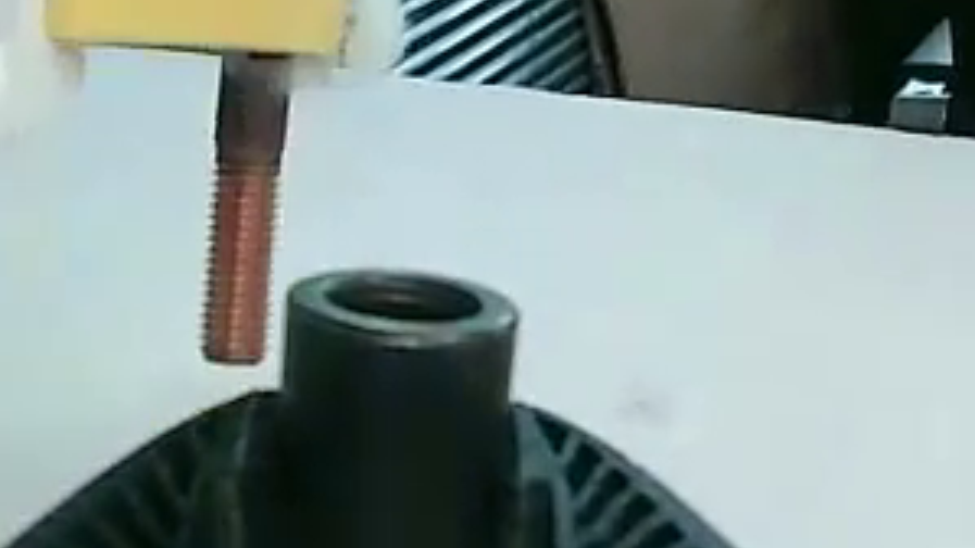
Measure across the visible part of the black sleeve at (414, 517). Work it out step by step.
Actual size ≈ 2.0 cm
Endpoints: (266, 495), (511, 532)
Size in the image = √((511 − 266)² + (532 − 495)²) = 248 px
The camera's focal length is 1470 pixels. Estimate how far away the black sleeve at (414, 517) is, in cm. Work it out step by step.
Depth = focal length × actual size / size in the image = 1470 × 2.0 / 248 = 11.9 cm
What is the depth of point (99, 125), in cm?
54.7
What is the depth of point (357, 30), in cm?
20.4
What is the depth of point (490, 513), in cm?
12.1
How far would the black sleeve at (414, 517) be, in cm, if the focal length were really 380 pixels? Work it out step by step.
Depth = focal length × actual size / size in the image = 380 × 2.0 / 248 = 3.1 cm
